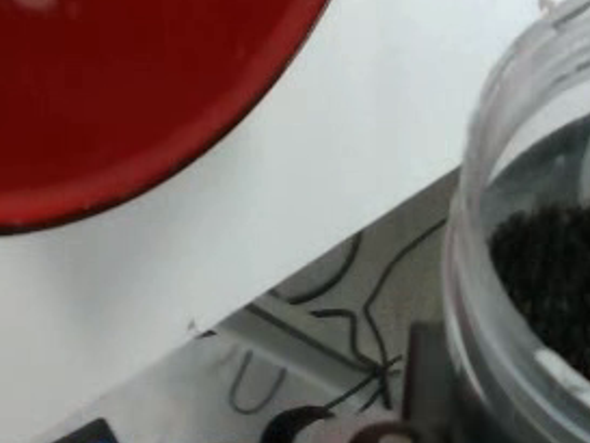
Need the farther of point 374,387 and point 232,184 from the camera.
point 374,387

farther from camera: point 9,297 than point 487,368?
yes

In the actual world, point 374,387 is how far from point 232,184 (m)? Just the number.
0.387

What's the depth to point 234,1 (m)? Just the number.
0.264

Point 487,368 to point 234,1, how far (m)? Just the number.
0.130

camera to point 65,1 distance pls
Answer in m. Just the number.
0.264

